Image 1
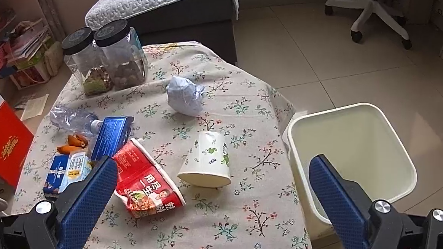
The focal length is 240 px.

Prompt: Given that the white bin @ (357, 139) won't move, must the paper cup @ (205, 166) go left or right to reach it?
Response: Right

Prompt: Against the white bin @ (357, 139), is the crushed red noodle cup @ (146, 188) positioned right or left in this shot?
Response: Left

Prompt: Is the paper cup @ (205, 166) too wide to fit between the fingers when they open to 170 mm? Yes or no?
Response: No

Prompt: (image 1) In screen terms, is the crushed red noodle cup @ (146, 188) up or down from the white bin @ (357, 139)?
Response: Down

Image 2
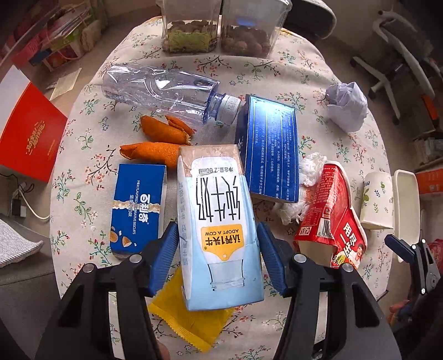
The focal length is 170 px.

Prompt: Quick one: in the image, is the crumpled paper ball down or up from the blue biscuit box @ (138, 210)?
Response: Up

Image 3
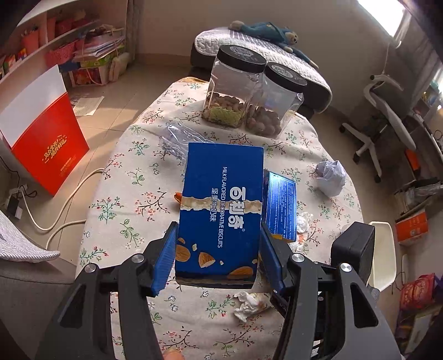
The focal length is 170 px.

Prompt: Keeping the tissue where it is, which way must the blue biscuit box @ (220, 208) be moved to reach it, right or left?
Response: Right

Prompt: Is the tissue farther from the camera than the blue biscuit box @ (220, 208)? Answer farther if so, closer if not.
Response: Farther

